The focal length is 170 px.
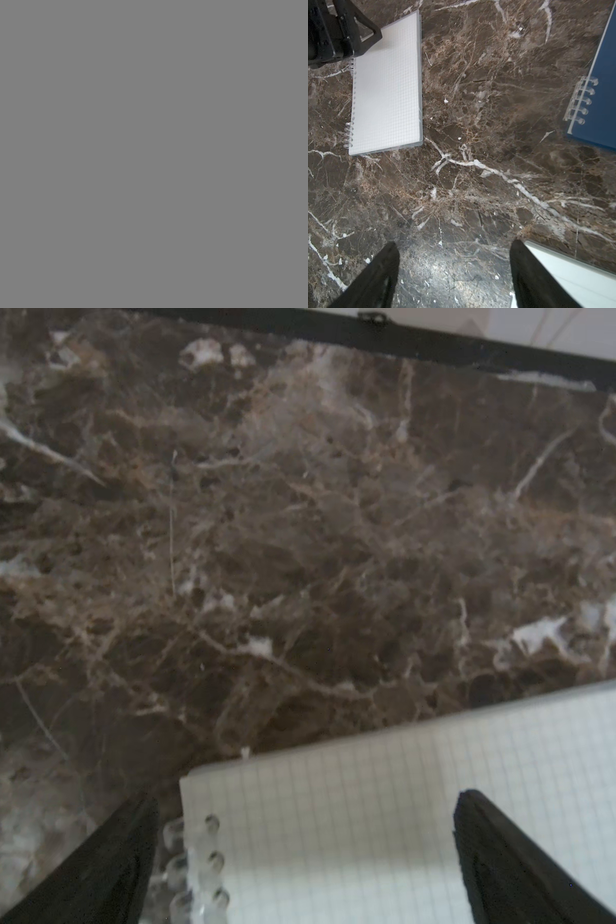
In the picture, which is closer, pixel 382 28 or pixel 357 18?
pixel 357 18

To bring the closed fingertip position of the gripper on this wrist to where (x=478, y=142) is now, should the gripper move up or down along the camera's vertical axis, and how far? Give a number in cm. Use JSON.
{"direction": "up", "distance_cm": 6.4}

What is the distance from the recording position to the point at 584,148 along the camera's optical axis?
0.18 meters

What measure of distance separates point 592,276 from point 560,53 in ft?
0.69

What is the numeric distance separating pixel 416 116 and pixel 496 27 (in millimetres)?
159

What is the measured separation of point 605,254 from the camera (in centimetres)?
16.4

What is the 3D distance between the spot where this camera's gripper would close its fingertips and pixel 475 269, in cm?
12.9

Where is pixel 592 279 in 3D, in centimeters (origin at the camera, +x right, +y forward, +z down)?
(11.4, 15.8, 10.2)

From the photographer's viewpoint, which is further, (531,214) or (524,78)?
(524,78)

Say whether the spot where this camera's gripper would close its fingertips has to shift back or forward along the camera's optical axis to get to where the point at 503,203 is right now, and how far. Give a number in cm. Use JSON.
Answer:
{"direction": "forward", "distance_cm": 10.4}

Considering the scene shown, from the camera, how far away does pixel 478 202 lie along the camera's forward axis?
210 millimetres

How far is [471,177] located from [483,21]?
20.2 centimetres

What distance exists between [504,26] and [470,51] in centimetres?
5.1

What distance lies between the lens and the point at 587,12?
19.7 cm

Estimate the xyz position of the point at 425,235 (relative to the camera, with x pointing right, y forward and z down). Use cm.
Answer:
(-4.9, 22.8, 10.1)

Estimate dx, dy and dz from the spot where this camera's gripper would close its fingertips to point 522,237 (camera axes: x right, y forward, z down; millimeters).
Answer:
(68, 93, 33)

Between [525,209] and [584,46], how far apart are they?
0.18 meters

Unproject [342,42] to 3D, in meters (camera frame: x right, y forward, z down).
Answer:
(-0.167, 0.230, -0.145)

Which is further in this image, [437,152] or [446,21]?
[446,21]

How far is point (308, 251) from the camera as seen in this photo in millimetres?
307

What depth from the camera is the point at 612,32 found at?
0.580 feet

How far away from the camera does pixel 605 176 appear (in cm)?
17.2

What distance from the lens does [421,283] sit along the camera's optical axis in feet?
0.72

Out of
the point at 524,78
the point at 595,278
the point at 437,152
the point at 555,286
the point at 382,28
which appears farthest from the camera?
the point at 382,28

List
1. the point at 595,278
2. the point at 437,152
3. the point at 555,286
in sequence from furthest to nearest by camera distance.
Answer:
the point at 437,152, the point at 595,278, the point at 555,286

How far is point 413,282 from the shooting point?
0.737ft

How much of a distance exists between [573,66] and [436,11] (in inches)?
8.70
